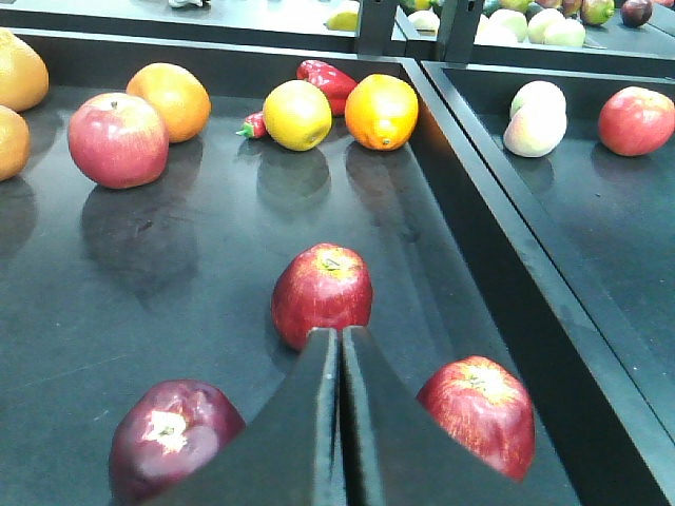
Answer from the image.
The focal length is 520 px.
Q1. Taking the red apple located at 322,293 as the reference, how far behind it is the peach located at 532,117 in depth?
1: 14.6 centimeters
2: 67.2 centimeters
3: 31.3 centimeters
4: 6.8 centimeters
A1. 3

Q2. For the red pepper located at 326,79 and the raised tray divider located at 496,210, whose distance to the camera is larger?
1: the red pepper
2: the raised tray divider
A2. 1

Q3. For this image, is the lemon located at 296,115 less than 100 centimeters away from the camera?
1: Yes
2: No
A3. 1

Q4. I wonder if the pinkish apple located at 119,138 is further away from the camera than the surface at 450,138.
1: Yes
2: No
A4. 2

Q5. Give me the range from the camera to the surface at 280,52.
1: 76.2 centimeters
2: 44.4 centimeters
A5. 1

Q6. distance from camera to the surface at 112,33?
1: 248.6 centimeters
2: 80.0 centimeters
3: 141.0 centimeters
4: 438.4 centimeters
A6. 2

